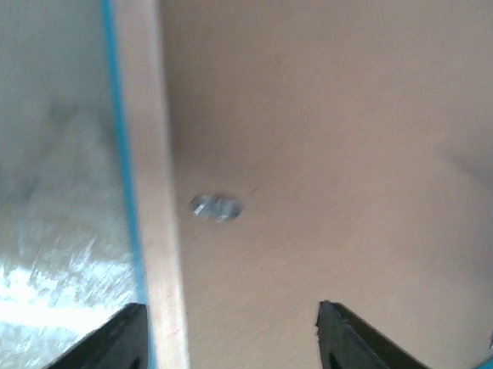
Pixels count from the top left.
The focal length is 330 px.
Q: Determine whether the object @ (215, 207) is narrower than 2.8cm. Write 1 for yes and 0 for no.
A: 1
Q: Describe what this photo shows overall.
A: A small, shiny grey object lies on a plain brown surface with a lighter raised edge along its left side. To the left of that edge are a blue strip and a grey, reflective surface. Two dark gripper fingers reach in from the bottom of the view.
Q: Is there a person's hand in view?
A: No, there is no hand to be seen in the photo.
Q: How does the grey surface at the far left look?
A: It looks mottled and shiny, with a bright patch of glare and small speckles of light.
